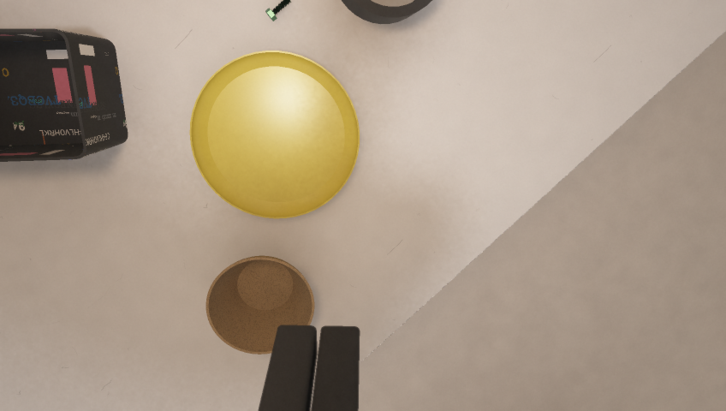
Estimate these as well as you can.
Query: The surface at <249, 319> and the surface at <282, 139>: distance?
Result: 180 millimetres
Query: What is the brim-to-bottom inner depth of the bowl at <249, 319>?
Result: 47 millimetres
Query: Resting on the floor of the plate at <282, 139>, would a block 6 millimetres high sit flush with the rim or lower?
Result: Yes
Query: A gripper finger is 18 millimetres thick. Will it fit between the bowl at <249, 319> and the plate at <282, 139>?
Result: Yes
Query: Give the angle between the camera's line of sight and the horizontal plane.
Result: 74°
